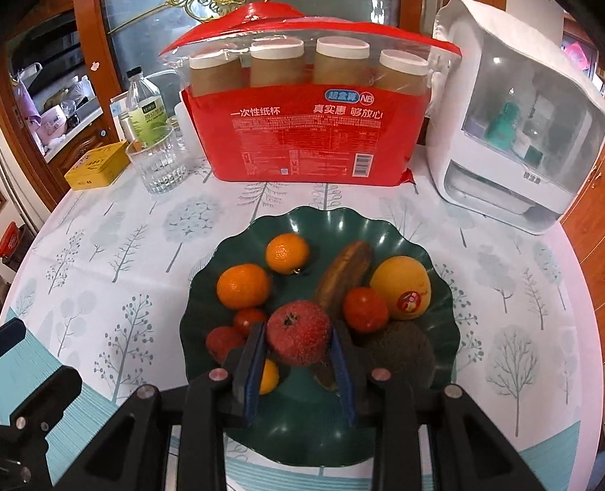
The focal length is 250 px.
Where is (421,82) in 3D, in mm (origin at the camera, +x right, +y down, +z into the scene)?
(124, -174, 193)

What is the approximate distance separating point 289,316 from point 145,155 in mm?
332

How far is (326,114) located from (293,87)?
0.047m

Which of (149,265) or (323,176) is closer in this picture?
(149,265)

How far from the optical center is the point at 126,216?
0.309m

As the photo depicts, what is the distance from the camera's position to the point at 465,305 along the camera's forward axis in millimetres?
214

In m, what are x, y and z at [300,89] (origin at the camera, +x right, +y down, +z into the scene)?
(-0.002, -0.157, 0.212)

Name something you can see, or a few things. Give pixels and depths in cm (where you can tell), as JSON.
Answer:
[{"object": "dark avocado", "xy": [402, 345], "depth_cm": 14.0}, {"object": "white appliance", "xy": [519, 140]}, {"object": "bumpy red lychee", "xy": [299, 333], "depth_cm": 10.4}, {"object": "dark green scalloped plate", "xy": [410, 249], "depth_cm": 23.1}, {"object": "brown banana", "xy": [344, 275], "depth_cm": 19.5}, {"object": "tomato", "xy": [365, 309], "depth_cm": 16.0}]

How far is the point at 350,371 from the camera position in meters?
0.078

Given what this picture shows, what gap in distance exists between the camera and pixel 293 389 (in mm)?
171

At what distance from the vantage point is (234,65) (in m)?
0.199

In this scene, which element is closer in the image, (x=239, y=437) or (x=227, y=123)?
(x=239, y=437)

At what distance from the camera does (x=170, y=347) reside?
19.5cm

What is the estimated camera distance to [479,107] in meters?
0.193

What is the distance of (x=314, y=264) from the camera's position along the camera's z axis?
24.1 cm

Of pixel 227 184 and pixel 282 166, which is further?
pixel 227 184

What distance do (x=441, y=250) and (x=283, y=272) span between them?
0.185 m

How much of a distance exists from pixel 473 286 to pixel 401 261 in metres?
0.121
